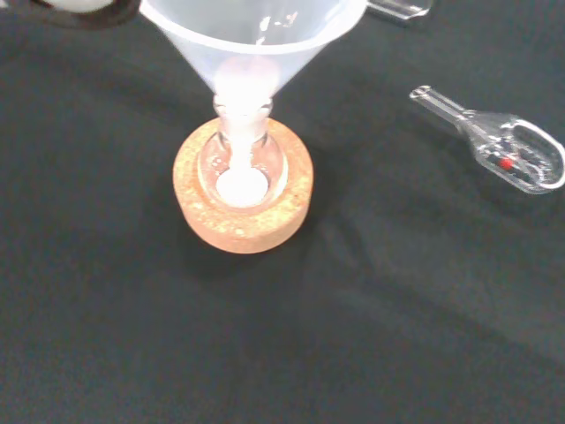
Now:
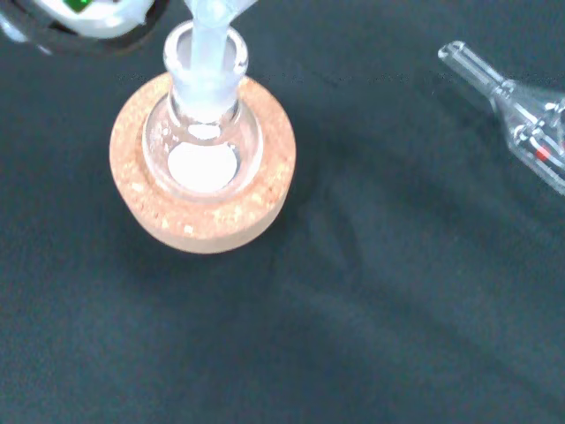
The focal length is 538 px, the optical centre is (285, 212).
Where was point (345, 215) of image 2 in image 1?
[354, 223]
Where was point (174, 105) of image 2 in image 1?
[221, 139]
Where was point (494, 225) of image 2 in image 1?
[474, 224]
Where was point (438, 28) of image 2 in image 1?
[411, 78]
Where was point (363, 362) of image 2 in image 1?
[382, 337]
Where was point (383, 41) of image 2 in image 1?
[369, 91]
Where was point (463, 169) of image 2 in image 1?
[444, 182]
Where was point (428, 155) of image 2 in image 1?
[415, 173]
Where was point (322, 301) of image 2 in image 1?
[344, 292]
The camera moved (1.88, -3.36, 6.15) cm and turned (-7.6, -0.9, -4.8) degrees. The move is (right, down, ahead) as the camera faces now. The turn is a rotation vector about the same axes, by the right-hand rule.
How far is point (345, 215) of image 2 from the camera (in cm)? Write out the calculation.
Match in image 1: (354, 223)
Lens distortion: small
Corrected for the turn = (354, 223) rotated by (7.6, 0.9, 4.8) degrees = (365, 158)
Parallax in y = 158 − 215 = -57 px
Pixels from centre = 158 − 212 = -54 px
Depth = (focal length × move down − pixels from centre × move ahead) ÷ parallax = (538 × (-3.36) − (-54) × 6.15) ÷ (-57) = (-1807.68 − (-332.1)) ÷ (-57) = -1475.58 ÷ (-57) = 25.9 cm
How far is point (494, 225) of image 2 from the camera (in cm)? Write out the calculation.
Match in image 1: (474, 224)
Lens distortion: small
Corrected for the turn = (474, 224) rotated by (7.6, 0.9, 4.8) degrees = (486, 169)
Parallax in y = 169 − 225 = -56 px
Pixels from centre = 169 − 212 = -43 px
Depth = (focal length × move down − pixels from centre × move ahead) ÷ parallax = (538 × (-3.36) − (-43) × 6.15) ÷ (-56) = (-1807.68 − (-264.45)) ÷ (-56) = -1543.23 ÷ (-56) = 27.6 cm
